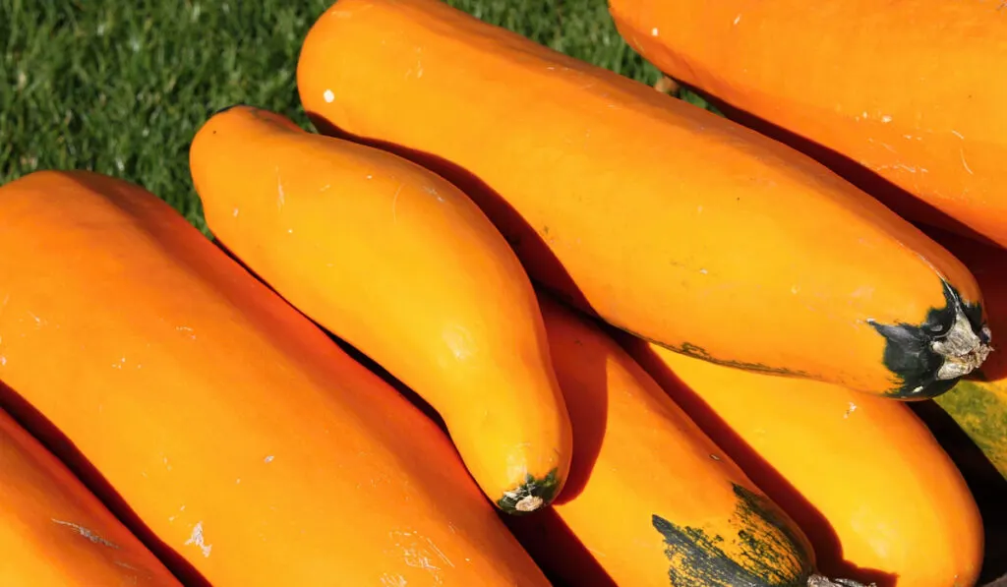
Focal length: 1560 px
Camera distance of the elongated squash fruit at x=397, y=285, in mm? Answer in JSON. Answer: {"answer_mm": 885}
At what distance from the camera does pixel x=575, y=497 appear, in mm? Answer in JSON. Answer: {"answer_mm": 904}
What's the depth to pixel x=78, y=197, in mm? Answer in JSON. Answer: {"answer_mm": 1005}
